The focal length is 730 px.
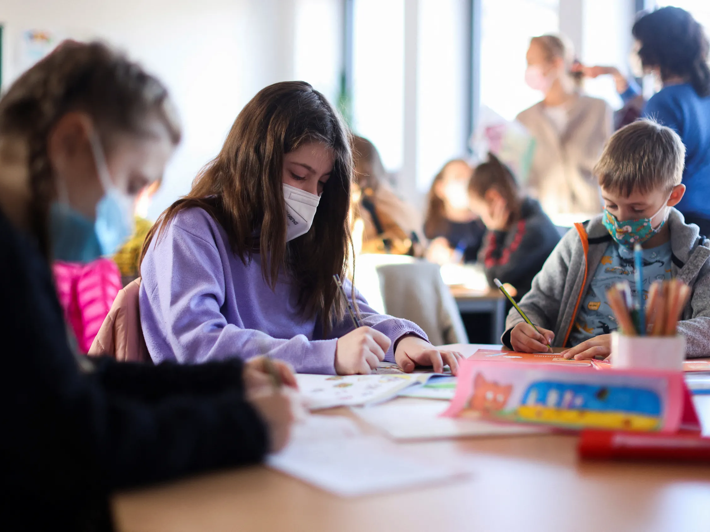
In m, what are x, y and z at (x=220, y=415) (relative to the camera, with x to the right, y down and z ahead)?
(-0.11, 0.13, 0.61)

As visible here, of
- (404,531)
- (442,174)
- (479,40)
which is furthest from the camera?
(479,40)

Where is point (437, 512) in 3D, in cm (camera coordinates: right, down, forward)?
(6, 18, 53)

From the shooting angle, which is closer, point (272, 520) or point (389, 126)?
point (272, 520)

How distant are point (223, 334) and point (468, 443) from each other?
1.71 feet

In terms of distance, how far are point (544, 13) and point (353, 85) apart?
7.57ft

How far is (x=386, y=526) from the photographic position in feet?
1.65

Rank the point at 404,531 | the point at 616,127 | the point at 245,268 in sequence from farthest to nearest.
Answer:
1. the point at 616,127
2. the point at 245,268
3. the point at 404,531

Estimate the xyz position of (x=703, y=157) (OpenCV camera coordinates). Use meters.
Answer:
(1.12, -0.35, 2.36)

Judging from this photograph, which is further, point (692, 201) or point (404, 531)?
point (692, 201)

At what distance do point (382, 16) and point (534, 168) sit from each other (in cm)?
320

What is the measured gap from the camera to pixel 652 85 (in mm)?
3503

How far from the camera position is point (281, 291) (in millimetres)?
1440

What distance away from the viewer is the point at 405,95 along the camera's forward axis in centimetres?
569

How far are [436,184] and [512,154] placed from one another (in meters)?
0.84

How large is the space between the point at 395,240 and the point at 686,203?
146 centimetres

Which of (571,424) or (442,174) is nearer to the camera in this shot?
(571,424)

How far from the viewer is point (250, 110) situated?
1.40 meters

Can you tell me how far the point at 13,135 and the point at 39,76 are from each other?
64mm

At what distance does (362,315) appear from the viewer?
151cm

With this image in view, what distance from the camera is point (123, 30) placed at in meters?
6.02

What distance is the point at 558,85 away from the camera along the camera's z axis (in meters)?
3.51

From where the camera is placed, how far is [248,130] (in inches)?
54.2
